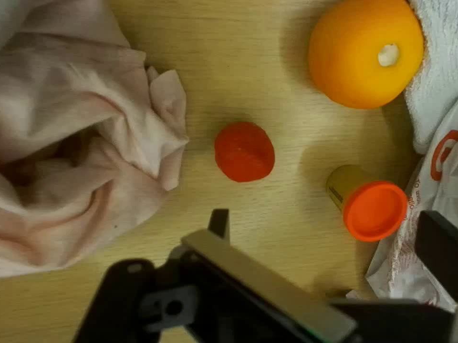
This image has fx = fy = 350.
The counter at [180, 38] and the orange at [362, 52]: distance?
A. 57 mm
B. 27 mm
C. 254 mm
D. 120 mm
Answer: D
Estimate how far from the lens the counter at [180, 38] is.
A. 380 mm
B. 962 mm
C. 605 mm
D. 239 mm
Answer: D
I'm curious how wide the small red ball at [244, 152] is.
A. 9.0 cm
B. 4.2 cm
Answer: B
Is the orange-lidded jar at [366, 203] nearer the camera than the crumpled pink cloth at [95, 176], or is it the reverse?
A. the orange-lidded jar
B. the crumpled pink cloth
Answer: B
